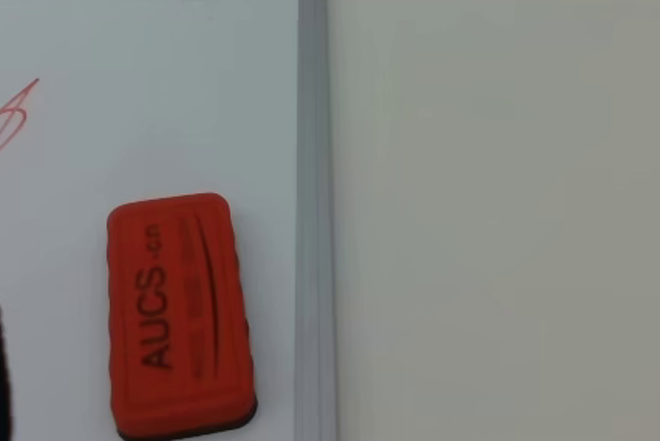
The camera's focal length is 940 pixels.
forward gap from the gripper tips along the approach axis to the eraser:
21.7 cm.
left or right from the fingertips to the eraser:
Left.
